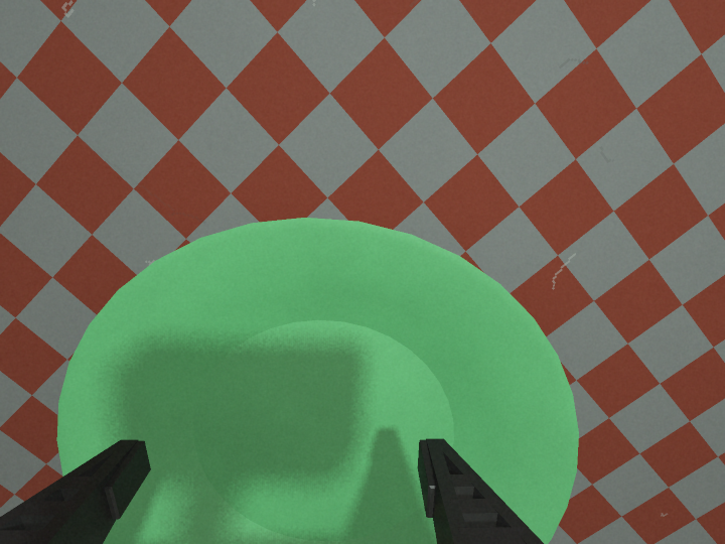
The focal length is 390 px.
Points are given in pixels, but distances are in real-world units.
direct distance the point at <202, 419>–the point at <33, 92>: 127 mm
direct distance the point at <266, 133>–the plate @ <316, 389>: 95 mm
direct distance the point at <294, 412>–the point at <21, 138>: 134 mm
